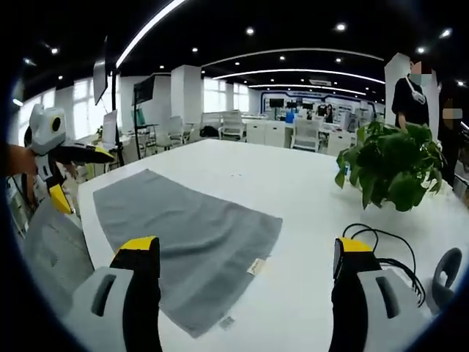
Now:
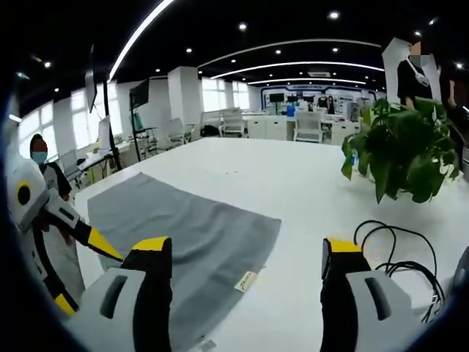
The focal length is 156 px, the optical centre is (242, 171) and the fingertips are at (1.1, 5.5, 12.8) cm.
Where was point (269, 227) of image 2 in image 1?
[272, 225]
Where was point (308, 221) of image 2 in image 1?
[305, 221]
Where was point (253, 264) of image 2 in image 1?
[261, 253]
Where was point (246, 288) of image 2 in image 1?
[256, 272]
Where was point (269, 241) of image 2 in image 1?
[273, 235]
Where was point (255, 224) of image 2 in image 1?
[260, 221]
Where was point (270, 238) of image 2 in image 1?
[274, 233]
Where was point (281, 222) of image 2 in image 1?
[282, 220]
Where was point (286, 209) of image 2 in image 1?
[287, 210]
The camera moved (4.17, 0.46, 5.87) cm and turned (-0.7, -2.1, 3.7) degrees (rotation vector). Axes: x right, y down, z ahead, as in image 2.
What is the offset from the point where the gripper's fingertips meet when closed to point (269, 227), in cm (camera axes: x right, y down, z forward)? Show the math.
Same point in image 1: (272, 225)
Lens distortion: too large to triangulate
Depth by eye ~ 31.3 cm
Right of the camera ~ 5.7 cm
Down from the camera ~ 11.9 cm
From the fingertips = (right, down, depth) - fingertips = (5.7, 11.9, 31.3) - (1.1, 5.5, 12.8) = (4.6, 6.4, 18.5) cm
Is that point where the fingertips would close? no
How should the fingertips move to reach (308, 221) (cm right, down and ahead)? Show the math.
Same point in image 1: (305, 221)
Lens distortion: small
Without the rotation = (305, 221) rotated by (0.7, 2.1, -3.7) degrees = (315, 215)
Disparity in x = 315 - 308 = 7 px, too small to triangulate
Depth by eye ~ 31.1 cm
Right of the camera ~ 14.8 cm
Down from the camera ~ 11.1 cm
From the fingertips = (right, down, depth) - fingertips = (14.8, 11.1, 31.1) - (1.1, 5.5, 12.8) = (13.7, 5.6, 18.3) cm
Is that point where the fingertips would close? no
